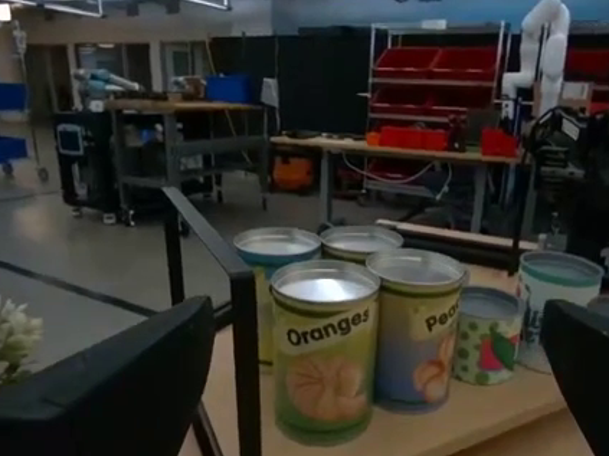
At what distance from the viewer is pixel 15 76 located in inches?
194.06

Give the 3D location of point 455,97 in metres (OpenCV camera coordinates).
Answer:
(1.369, -1.183, 4.137)

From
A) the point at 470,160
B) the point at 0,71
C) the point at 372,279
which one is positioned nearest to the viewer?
the point at 372,279

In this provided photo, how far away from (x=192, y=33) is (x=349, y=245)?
540.5cm

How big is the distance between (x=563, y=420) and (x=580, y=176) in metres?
0.286

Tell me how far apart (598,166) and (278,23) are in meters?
5.267

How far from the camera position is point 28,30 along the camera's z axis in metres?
4.990

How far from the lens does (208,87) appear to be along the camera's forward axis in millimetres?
4118

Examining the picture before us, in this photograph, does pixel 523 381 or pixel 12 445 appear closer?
pixel 12 445

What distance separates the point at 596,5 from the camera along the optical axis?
4134 millimetres

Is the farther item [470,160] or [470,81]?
[470,81]

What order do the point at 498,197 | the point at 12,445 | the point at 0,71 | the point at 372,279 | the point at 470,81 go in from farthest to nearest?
the point at 0,71 > the point at 470,81 > the point at 498,197 > the point at 372,279 > the point at 12,445

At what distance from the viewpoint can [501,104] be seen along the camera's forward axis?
9.276ft

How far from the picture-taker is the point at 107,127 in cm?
409.2

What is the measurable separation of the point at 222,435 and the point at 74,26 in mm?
5716

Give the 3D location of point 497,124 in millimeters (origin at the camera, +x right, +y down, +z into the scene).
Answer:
(1281, -688, 3005)

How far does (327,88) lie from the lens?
469.0 centimetres

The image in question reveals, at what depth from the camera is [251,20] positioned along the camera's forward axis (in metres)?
5.240

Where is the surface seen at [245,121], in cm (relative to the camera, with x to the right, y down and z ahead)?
(-51.1, -94.0, 422.5)

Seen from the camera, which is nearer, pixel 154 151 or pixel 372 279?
pixel 372 279

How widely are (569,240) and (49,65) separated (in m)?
5.606

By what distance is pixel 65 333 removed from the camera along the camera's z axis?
8.072 feet

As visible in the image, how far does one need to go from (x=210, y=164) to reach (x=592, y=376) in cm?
444.8
